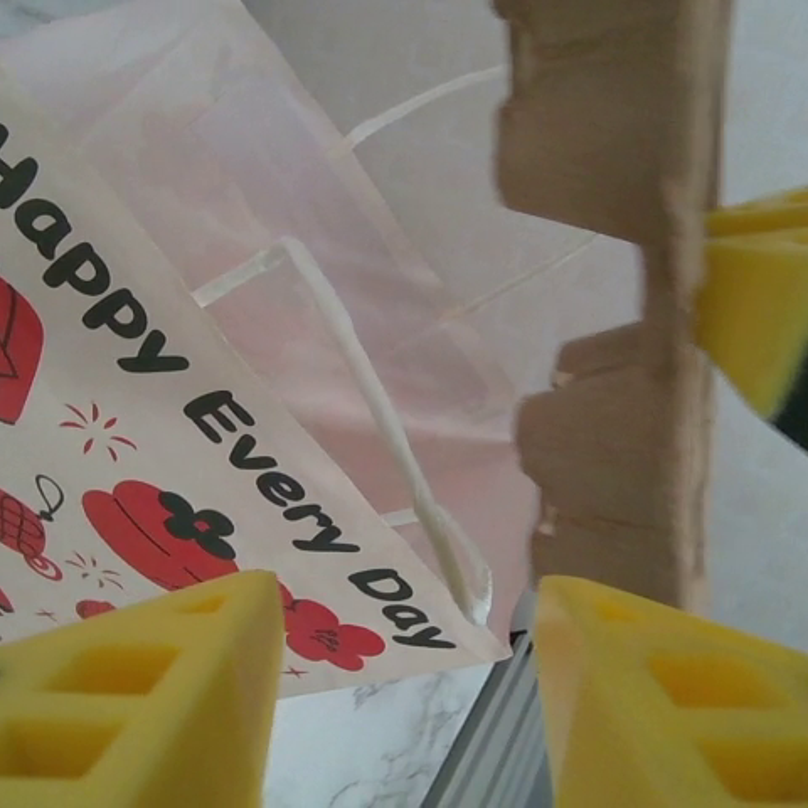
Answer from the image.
Input: Say whether the printed paper bag at [79, 453] is less than 10cm from the pincer tips.
Output: no
